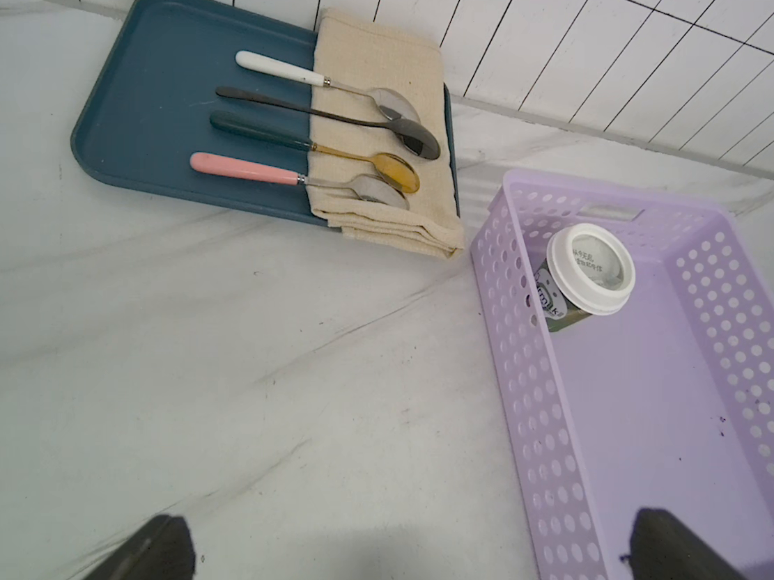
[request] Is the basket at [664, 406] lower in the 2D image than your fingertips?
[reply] No
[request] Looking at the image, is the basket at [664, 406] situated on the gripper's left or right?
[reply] Right
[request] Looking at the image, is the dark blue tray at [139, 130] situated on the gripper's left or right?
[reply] Left
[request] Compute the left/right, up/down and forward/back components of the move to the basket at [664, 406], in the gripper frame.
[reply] Right: 0.241 m, down: 0.206 m, forward: 0.257 m
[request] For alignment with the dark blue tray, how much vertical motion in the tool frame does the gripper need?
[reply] Up: 0.009 m
